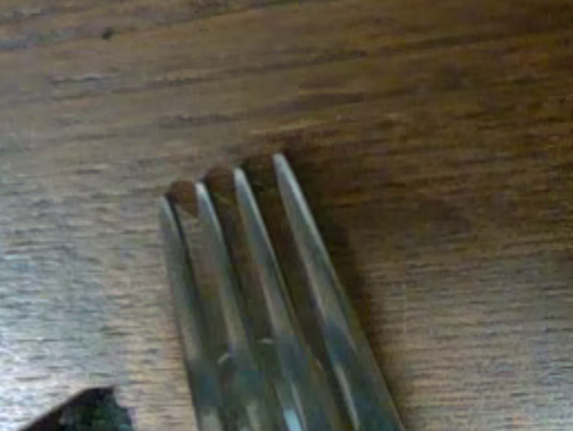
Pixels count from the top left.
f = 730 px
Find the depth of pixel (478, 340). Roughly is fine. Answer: 4 in
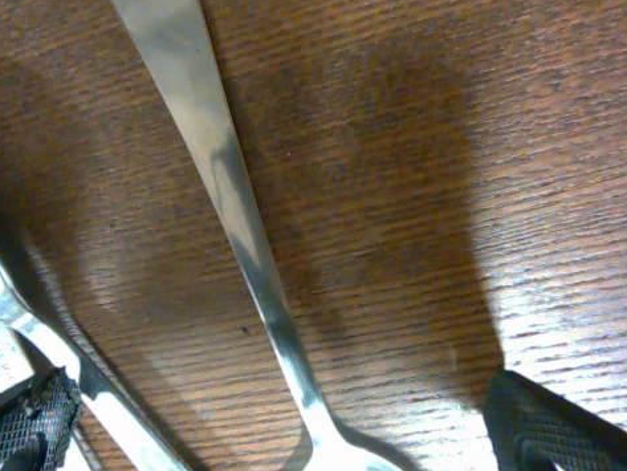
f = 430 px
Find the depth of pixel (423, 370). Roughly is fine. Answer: 4 in
